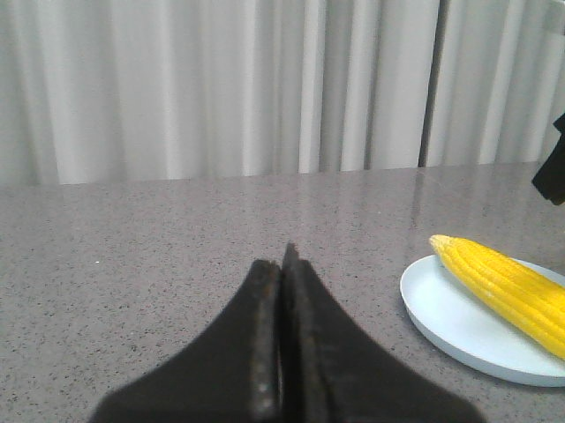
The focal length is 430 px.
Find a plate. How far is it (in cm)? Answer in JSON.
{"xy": [460, 325], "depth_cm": 38.8}
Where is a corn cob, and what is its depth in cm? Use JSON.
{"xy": [521, 294], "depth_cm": 37.5}
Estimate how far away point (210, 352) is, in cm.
7.4
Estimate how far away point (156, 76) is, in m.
0.705
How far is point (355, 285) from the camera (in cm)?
45.0
